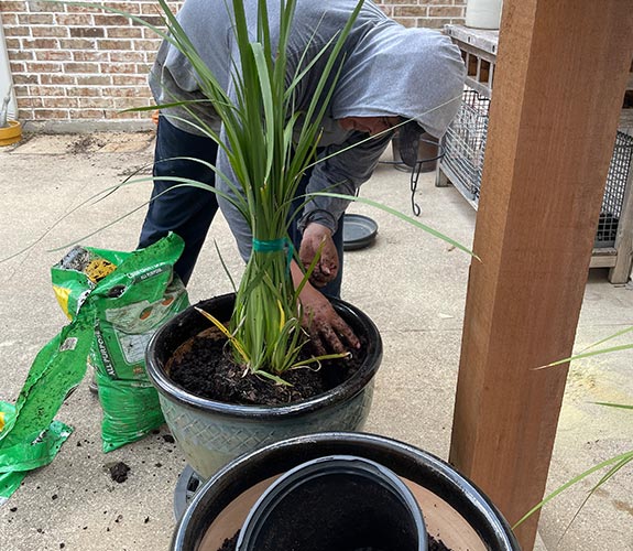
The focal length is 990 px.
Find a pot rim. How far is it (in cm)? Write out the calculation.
Position in the image: (269, 410)
Edge pixels: (150, 377), (379, 364)
Apparent size = sqrt((379 - 150)**2 + (377 - 364)**2) = 229 px
Actual size ~ 40.9 cm
Distance from the camera = focal length * actual size / apparent size = 990 * 40.9 / 229 = 176.8 cm
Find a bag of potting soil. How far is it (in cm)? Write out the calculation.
Position in the image: (122, 326)
Edge pixels: (120, 251), (124, 443)
Apparent size = sqrt((124 - 120)**2 + (443 - 251)**2) = 192 px
Actual size ~ 43.0 cm
Distance from the camera = focal length * actual size / apparent size = 990 * 43.0 / 192 = 221.7 cm
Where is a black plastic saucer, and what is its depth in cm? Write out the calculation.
Position in the image: (358, 231)
Edge pixels: (346, 249), (368, 216)
Apparent size = sqrt((368 - 346)**2 + (249 - 216)**2) = 40 px
Actual size ~ 13.8 cm
Distance from the camera = focal length * actual size / apparent size = 990 * 13.8 / 40 = 341.6 cm
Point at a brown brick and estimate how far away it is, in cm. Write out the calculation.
Position in the image: (51, 115)
Edge pixels: (33, 115), (68, 115)
Apparent size = 68 - 33 = 35 px
Actual size ~ 17.1 cm
Distance from the camera = focal length * actual size / apparent size = 990 * 17.1 / 35 = 483.7 cm
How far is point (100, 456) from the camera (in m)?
2.318
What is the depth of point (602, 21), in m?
1.480
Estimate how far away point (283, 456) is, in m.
1.638
